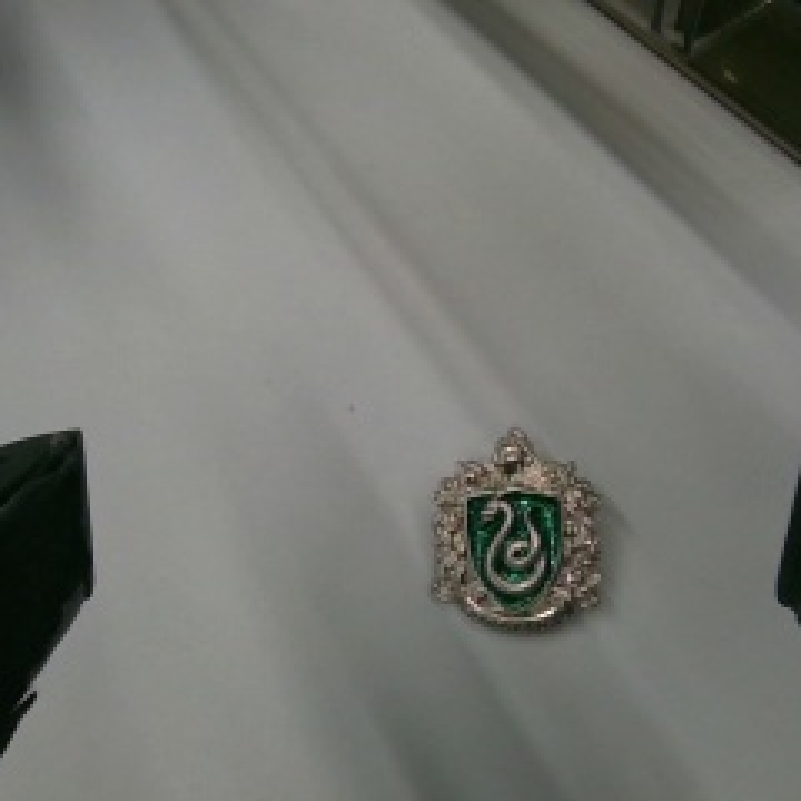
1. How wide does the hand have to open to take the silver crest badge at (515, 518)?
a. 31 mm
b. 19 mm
a
